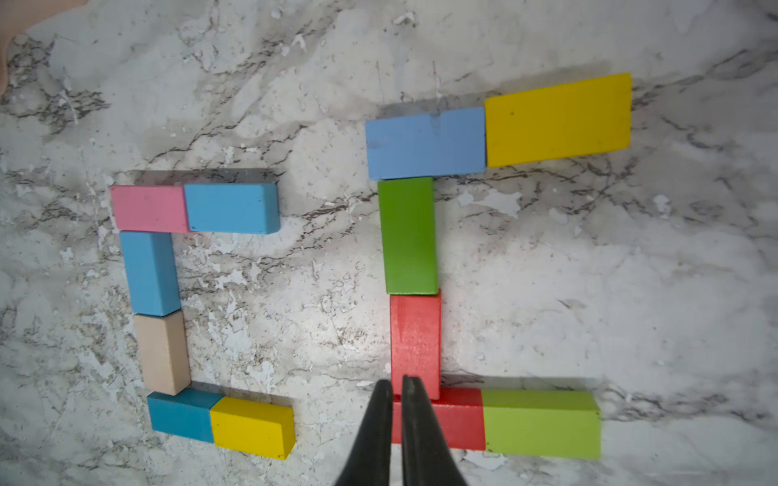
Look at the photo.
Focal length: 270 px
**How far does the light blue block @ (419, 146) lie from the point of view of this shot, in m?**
The light blue block @ (419, 146) sits about 0.139 meters away.

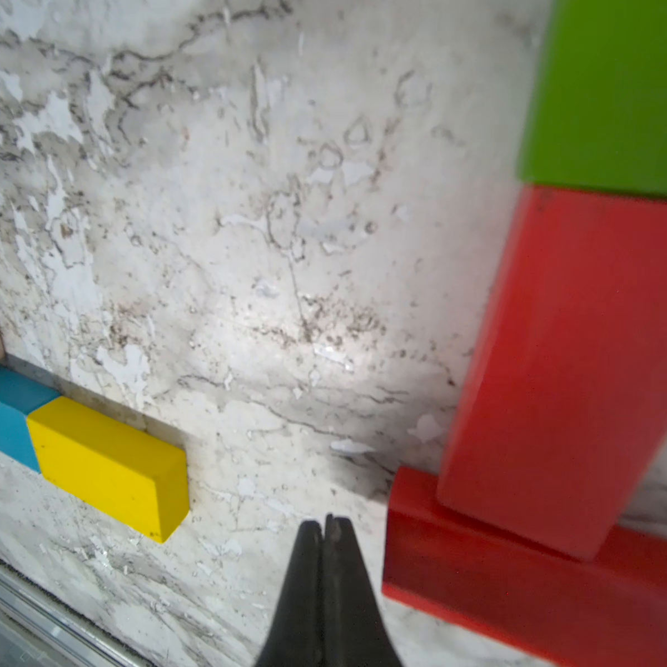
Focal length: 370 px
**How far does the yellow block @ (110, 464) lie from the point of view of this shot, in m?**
The yellow block @ (110, 464) sits about 0.125 meters away.

